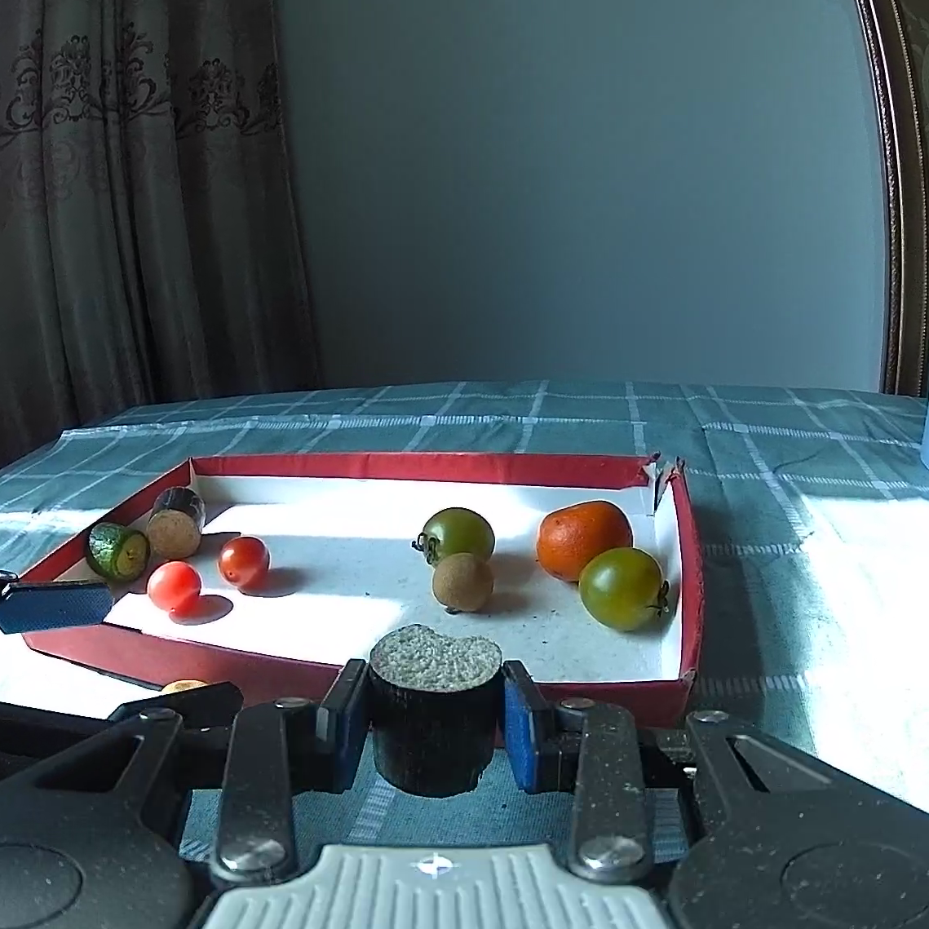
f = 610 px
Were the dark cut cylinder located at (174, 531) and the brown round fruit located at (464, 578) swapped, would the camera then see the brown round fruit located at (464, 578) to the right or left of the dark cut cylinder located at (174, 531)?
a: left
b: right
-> a
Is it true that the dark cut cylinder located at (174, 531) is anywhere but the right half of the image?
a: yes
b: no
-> a
